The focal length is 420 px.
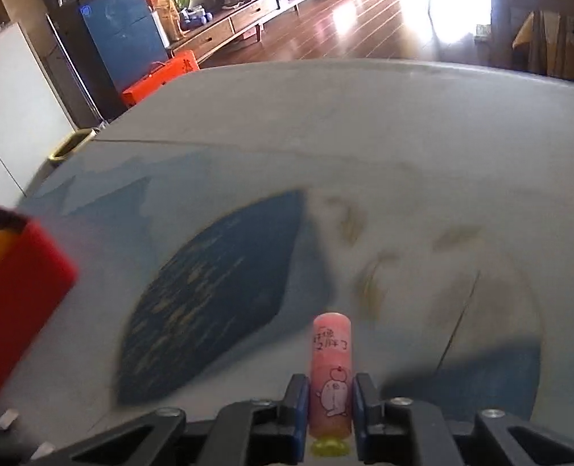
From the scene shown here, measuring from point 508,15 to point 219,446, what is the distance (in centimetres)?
87.2

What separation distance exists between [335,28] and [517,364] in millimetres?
3095

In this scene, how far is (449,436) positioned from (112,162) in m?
0.452

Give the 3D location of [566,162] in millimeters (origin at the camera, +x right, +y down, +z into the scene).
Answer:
(200, -58, 258)

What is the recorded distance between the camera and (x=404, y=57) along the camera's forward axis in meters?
2.196

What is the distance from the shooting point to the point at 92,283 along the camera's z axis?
11.94 inches

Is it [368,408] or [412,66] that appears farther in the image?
[412,66]

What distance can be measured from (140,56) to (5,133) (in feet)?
2.752

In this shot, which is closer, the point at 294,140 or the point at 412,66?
the point at 294,140

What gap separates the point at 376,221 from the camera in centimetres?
26.5

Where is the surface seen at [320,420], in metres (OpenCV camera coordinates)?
(0.009, 0.055, 0.116)

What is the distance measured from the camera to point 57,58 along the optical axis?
1889mm

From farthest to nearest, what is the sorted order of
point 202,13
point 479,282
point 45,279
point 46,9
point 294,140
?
point 202,13 > point 46,9 > point 294,140 > point 45,279 > point 479,282

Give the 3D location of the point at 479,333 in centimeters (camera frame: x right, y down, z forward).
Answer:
(9.5, 4.8, 19.0)

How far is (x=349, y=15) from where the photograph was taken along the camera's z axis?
301.3 cm

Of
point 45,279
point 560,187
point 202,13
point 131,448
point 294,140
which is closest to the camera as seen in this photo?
point 131,448

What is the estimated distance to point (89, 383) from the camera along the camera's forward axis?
236 millimetres

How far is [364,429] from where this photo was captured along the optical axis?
92 millimetres

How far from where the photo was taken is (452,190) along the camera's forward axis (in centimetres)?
26.7

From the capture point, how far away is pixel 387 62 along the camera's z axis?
432mm

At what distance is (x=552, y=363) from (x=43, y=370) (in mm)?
317

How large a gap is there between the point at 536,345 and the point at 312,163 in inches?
8.32

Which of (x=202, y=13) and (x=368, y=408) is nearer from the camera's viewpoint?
(x=368, y=408)
